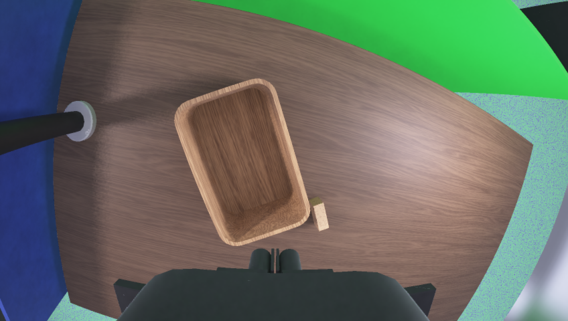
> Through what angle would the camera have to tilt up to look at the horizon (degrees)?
74 degrees.
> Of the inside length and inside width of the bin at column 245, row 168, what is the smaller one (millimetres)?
151mm.
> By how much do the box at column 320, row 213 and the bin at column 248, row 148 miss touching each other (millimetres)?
44mm.
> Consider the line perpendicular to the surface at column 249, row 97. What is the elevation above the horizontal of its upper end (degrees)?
90 degrees.
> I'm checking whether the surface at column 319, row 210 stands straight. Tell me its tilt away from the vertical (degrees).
90 degrees.
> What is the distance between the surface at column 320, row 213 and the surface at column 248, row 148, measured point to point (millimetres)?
211mm.
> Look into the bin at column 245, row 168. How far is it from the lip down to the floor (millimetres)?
130mm.
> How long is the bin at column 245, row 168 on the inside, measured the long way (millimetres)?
246mm.
